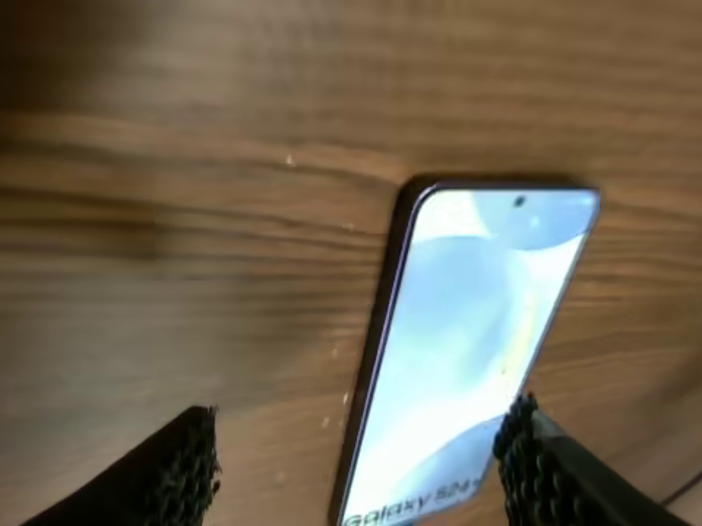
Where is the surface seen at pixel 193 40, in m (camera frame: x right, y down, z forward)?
(-0.032, -0.045, 0.095)

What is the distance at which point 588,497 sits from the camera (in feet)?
0.205

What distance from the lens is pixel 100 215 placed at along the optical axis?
103 mm

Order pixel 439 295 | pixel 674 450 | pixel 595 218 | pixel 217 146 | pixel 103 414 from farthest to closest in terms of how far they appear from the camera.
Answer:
pixel 674 450, pixel 595 218, pixel 439 295, pixel 103 414, pixel 217 146

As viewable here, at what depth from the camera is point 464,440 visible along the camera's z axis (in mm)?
197

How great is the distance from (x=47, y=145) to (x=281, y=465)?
12.7 centimetres

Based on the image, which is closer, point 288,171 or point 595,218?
point 288,171

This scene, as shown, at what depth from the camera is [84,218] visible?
101 mm

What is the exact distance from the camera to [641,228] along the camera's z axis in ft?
0.640

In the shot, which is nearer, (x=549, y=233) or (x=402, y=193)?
(x=402, y=193)

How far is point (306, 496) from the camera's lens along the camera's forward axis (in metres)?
0.183

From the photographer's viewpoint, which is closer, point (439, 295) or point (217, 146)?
point (217, 146)

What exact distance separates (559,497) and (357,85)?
9.4 cm

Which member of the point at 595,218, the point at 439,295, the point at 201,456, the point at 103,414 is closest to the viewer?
the point at 201,456

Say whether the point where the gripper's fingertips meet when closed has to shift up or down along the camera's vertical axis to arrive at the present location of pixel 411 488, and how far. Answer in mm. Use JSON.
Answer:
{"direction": "down", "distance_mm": 61}

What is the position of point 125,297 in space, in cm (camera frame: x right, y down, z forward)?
(-5.5, 0.8, 11.4)

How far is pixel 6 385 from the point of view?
0.111 meters

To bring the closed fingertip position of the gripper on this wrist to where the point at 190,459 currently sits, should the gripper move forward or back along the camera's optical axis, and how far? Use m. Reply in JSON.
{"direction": "back", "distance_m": 0.022}

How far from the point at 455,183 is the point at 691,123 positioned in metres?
0.111

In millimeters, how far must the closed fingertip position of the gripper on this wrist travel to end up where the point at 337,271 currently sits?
53

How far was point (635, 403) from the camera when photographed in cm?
28.2

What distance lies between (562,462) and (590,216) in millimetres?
113

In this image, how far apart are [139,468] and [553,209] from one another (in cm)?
13.6

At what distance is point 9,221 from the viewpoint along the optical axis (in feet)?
0.313

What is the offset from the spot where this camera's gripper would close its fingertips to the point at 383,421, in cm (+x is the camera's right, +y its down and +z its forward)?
(1.4, 2.2, 7.3)

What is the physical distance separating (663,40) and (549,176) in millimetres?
54

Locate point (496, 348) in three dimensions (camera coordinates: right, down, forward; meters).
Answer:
(0.054, 0.032, 0.175)
